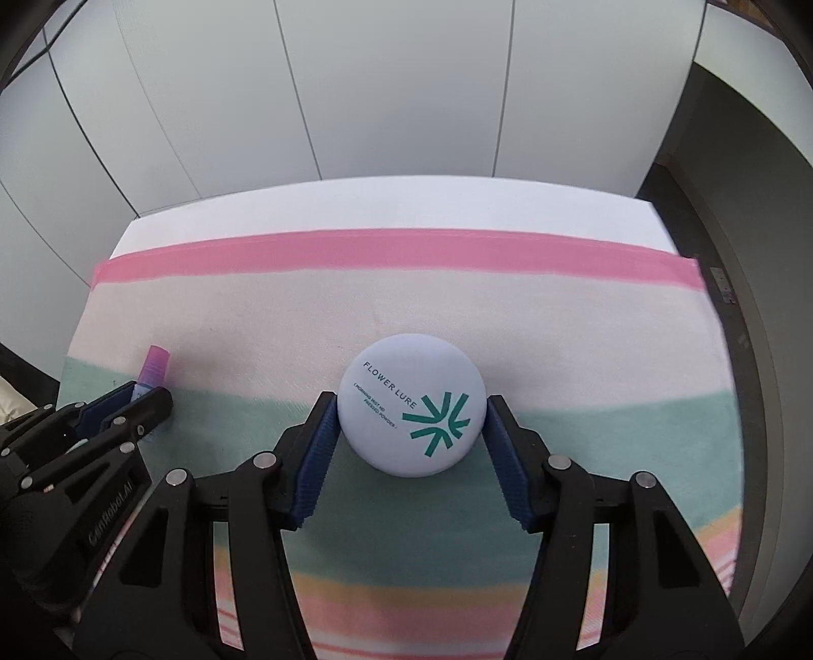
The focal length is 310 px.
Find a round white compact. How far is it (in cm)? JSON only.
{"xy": [411, 403], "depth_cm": 10.8}
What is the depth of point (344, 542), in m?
0.115
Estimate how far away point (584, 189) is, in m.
0.217
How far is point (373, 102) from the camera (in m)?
0.577
